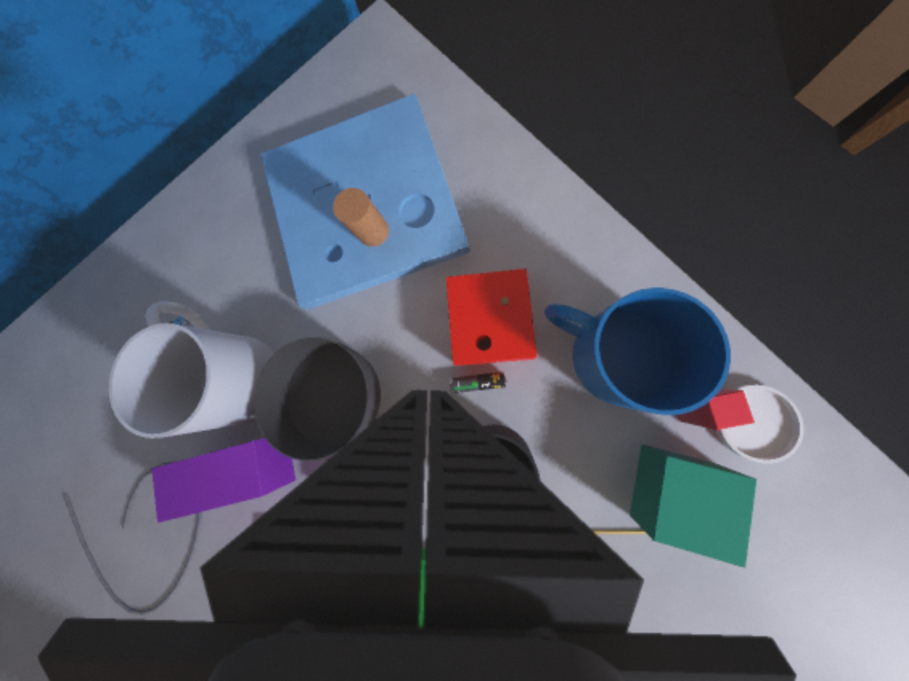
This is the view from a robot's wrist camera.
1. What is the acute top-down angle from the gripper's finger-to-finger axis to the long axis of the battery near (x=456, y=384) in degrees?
roughly 8°
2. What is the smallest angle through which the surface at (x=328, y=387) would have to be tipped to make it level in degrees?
roughly 0°
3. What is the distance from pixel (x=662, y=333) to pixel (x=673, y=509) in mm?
roughly 145 mm
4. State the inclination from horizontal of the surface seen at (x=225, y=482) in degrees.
roughly 0°
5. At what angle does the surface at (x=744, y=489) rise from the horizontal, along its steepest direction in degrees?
roughly 0°
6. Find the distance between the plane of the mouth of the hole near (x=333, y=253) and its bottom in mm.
roughly 12 mm
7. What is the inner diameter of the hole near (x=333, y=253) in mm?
roughly 19 mm
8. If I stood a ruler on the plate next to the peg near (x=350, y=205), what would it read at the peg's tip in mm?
roughly 64 mm
